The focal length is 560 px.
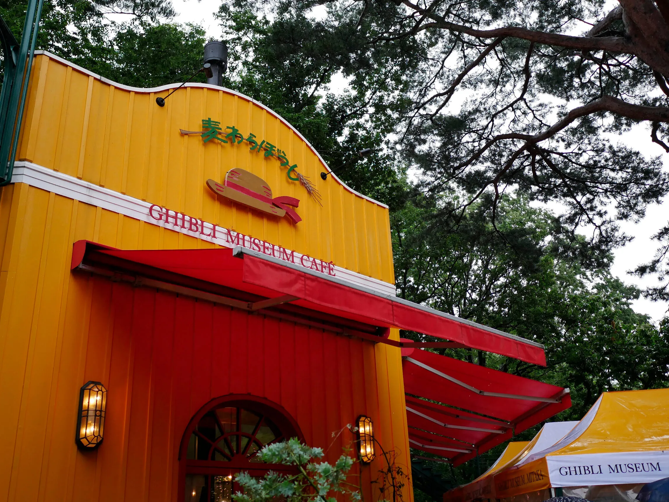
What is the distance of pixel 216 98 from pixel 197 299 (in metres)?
2.41

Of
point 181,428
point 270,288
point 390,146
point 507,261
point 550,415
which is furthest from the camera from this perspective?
point 507,261

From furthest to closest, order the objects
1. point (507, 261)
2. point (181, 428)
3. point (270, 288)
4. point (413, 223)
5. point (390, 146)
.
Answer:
point (413, 223) → point (507, 261) → point (390, 146) → point (181, 428) → point (270, 288)

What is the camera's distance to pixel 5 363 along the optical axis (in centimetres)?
386

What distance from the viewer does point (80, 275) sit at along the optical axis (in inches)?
177

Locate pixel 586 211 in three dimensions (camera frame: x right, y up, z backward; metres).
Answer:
(4.44, 0.69, -9.91)

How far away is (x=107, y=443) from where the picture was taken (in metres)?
4.20

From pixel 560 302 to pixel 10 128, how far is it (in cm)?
1382

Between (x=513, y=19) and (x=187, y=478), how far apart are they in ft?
23.8

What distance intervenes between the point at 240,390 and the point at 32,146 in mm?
2777

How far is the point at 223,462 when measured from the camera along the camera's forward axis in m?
5.09

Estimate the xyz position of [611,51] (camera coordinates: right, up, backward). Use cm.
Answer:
(308, 222, -627)

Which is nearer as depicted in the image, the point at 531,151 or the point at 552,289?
the point at 531,151

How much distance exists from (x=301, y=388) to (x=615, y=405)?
10.0 ft

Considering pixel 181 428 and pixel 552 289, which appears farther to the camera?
pixel 552 289

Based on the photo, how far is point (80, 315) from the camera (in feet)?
14.4

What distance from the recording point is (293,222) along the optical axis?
6.66 m

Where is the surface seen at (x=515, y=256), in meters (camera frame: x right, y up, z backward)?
(3.96, -0.12, -12.33)

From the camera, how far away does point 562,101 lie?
974 cm

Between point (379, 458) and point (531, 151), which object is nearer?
point (379, 458)

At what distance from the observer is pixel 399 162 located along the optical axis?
1050 cm

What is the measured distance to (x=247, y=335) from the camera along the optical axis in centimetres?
554

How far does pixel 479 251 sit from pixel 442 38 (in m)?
6.72
